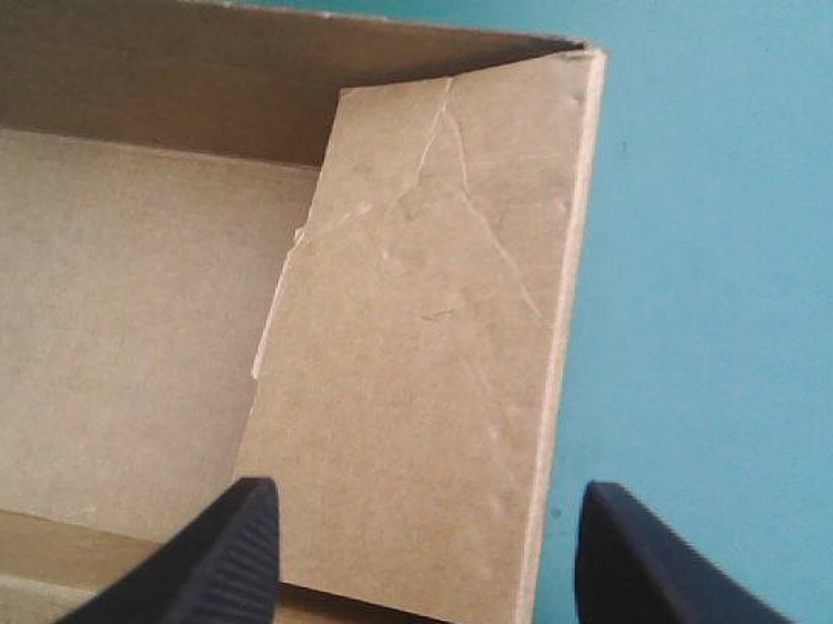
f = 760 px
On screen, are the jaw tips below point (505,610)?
no
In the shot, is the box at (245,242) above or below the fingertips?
above
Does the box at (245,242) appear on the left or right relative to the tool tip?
left
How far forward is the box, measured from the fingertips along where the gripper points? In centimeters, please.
23.5 cm
